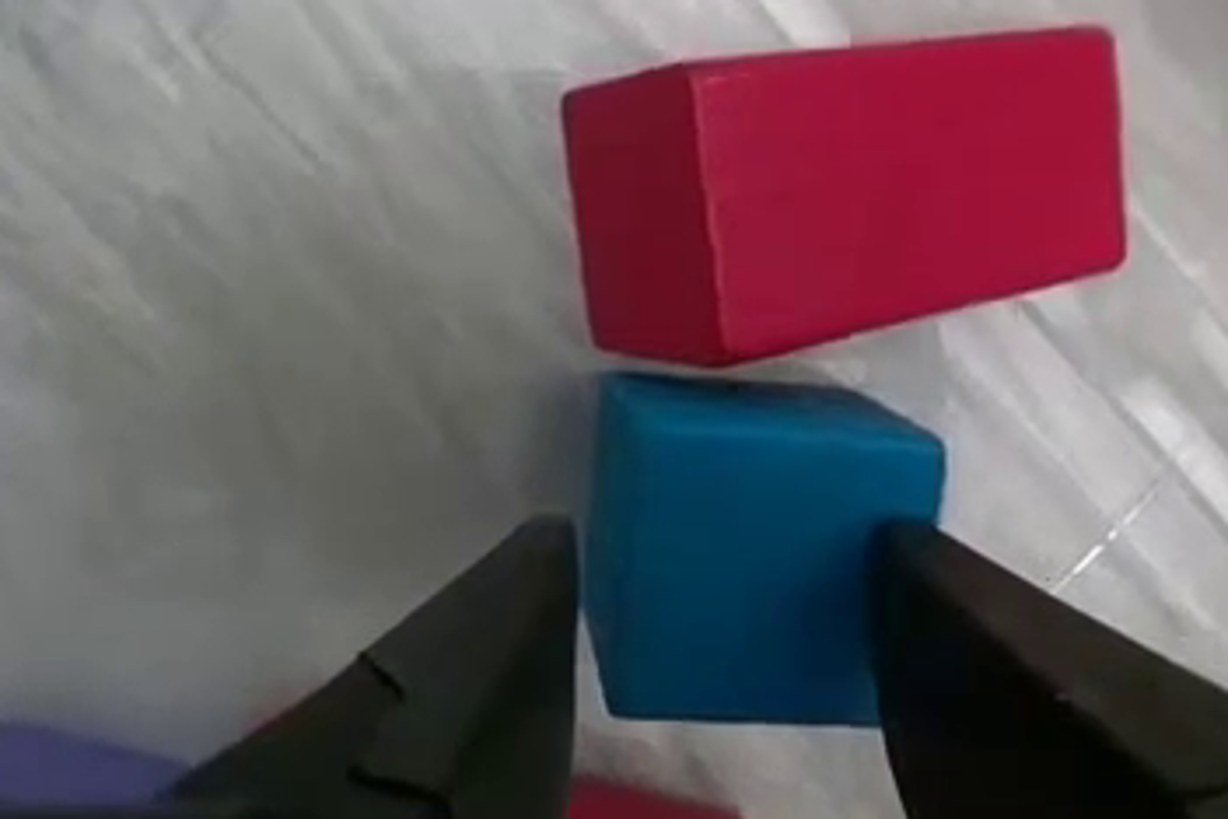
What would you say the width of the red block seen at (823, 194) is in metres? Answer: approximately 0.024 metres
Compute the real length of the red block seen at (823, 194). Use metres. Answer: approximately 0.053 metres
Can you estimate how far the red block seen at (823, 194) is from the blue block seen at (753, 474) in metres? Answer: approximately 0.025 metres
